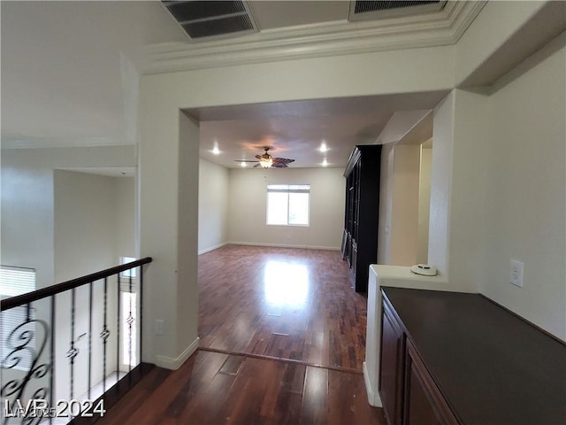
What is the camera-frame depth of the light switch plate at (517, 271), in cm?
125.2
